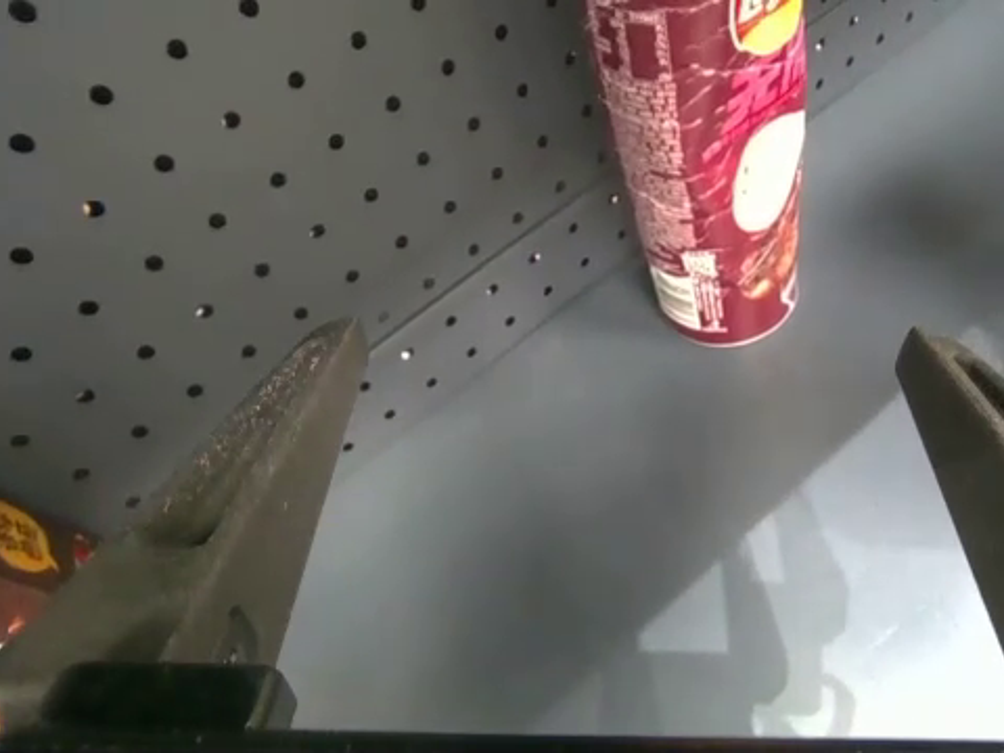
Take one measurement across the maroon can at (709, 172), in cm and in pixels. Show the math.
Actual size ≈ 6.9 cm
Opposite edges: (624, 172), (800, 172)
Size in pixels = 800 - 624 = 176 px
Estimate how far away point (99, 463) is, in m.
0.260
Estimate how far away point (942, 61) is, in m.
0.410
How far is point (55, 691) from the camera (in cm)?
6.2
